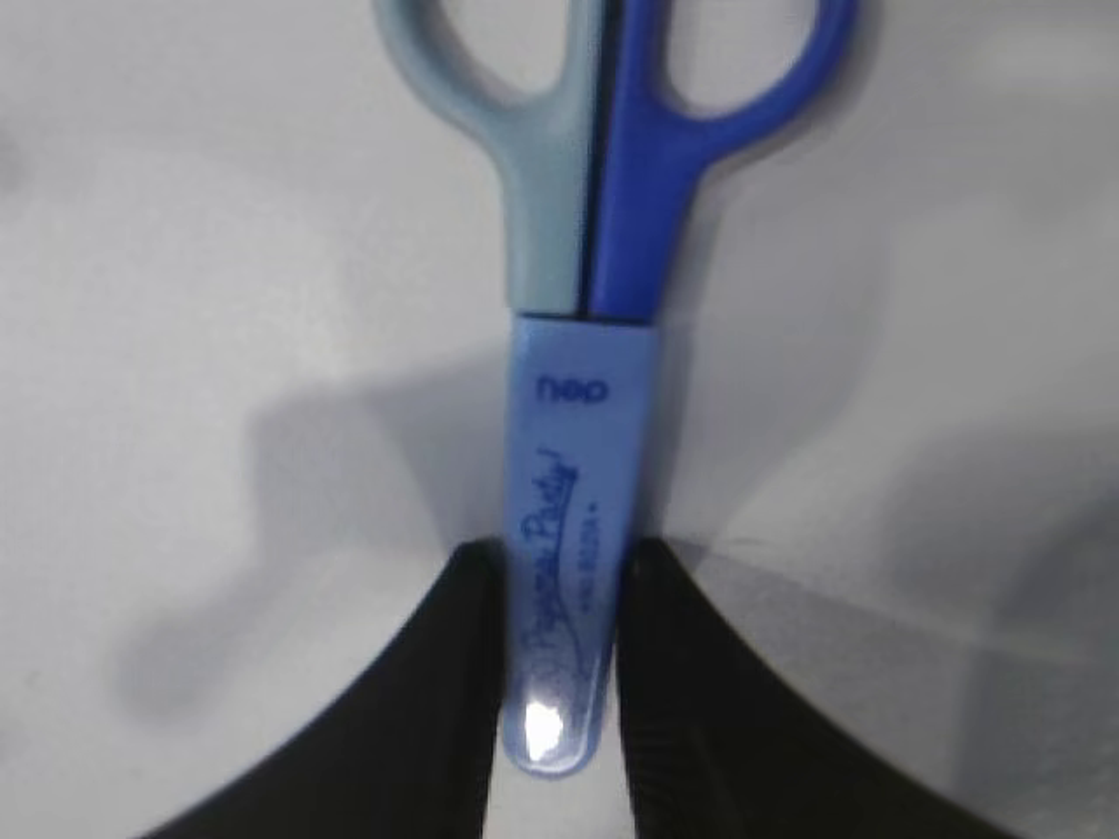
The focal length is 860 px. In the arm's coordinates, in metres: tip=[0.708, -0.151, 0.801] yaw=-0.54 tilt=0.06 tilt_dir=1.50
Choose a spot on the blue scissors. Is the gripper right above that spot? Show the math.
Blue scissors: pixel (586, 437)
Where the gripper would land: (555, 567)
Gap right in the picture: about 0.004 m
Gap up in the picture: about 0.025 m
Picture right, in the arm's axes = (cos(yaw), sin(yaw)) = (cos(-0.54), sin(-0.54)) = (0.858, -0.514)
Picture up, in the arm's axes = (-sin(yaw), cos(yaw)) = (0.514, 0.858)
Move = gap right * picture right + gap up * picture up = 0.004 * (0.858, -0.514) + 0.025 * (0.514, 0.858) = (0.016, 0.019) m
Goal = tip + move = (0.708, -0.151) + (0.016, 0.019) = (0.724, -0.132) m
Length of the move = sqrt(0.016^2 + 0.019^2) = 0.025 m
Lined up (within 0.02 m)? 0.025 >= 0.02, so no
